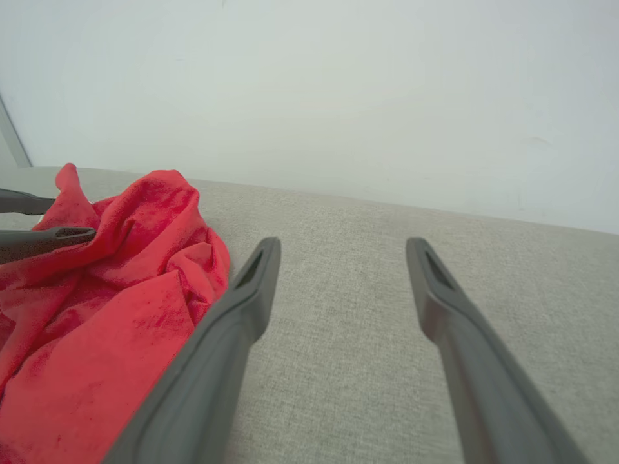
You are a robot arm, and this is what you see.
Q: For this image, determine the depth of the pale wall at column 341, row 96.
A: 53.5 cm
Q: How far does the point at column 427, row 428 lie from the point of view of this shot?
A: 16.6 cm
Q: The point at column 465, row 61 and the point at column 398, row 395: which one is nearer to the camera?
A: The point at column 398, row 395
Q: Could you estimate how far the point at column 479, row 266 is from the camera?
A: 28.4 cm
Q: Do you think the point at column 39, row 387 or the point at column 300, row 53 is closer to the camera?
A: The point at column 39, row 387
Q: What's the camera depth reading for the point at column 138, row 384?
A: 16.1 cm
